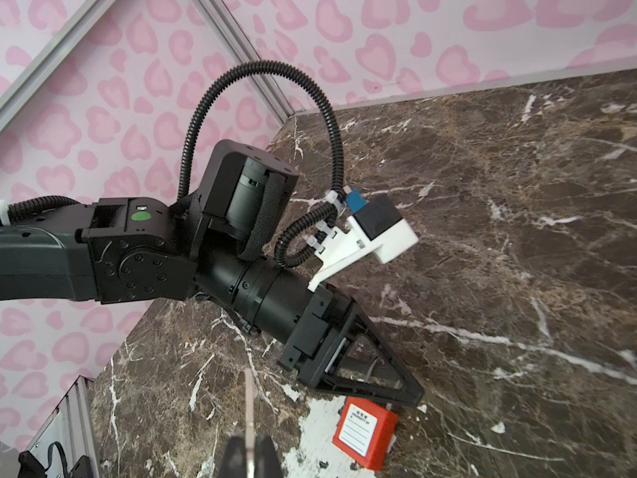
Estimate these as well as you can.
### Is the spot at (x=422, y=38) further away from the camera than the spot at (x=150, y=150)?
no

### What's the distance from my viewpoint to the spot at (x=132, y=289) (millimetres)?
239 mm

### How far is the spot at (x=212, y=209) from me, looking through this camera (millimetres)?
261 mm

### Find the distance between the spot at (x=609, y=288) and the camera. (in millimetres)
300 mm

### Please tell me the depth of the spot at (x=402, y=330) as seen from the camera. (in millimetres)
356 mm

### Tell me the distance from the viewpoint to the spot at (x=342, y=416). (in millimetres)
310 mm

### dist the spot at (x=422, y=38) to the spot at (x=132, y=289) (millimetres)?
507 mm

